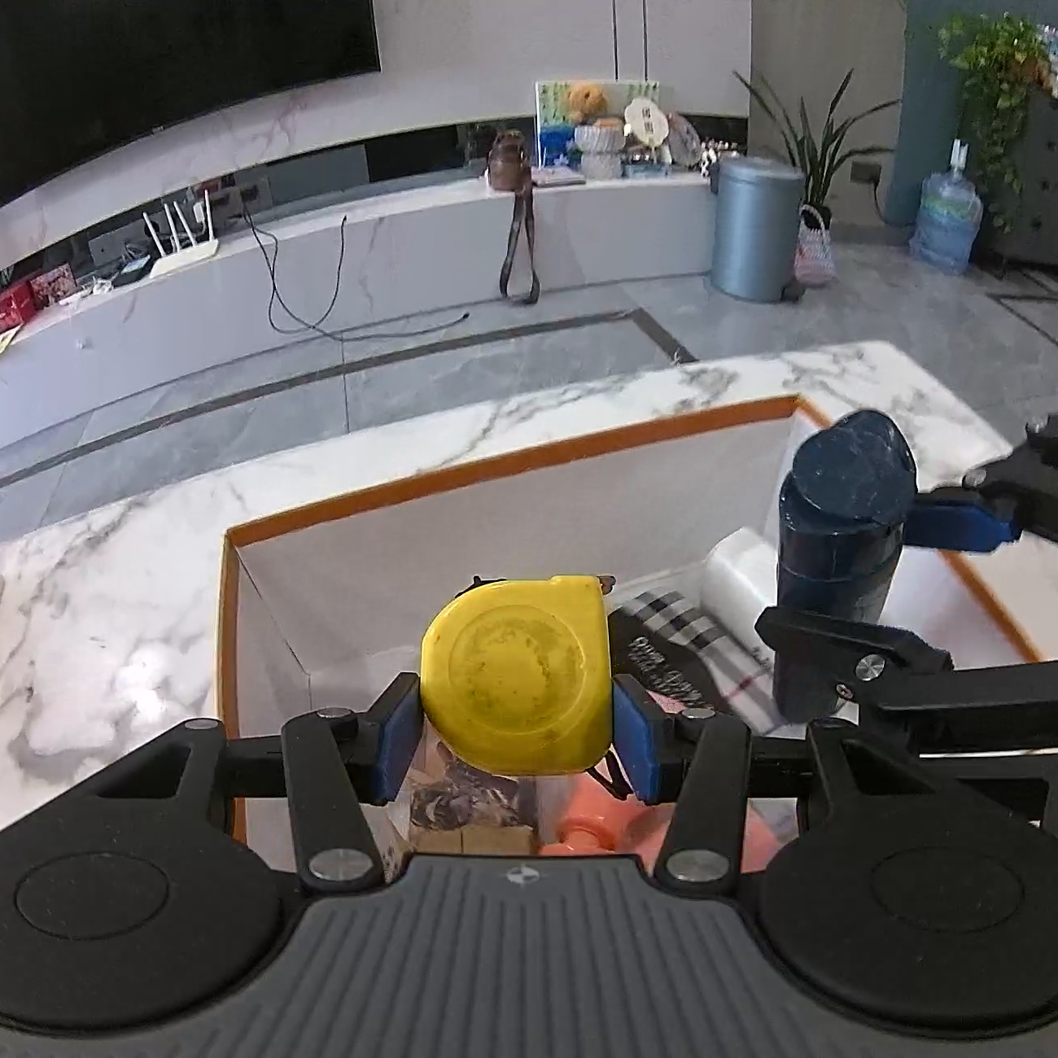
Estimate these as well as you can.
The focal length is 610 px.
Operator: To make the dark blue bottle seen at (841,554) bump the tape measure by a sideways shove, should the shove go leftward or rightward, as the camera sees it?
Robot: Leftward
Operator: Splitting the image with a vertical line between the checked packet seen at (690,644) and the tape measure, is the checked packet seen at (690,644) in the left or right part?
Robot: Right
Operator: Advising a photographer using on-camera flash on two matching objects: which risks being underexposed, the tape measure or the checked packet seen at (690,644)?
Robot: The checked packet
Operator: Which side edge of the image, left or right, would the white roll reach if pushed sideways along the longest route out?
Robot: Left
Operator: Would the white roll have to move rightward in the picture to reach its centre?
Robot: No
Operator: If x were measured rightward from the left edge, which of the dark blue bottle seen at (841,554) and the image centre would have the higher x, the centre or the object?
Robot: The object
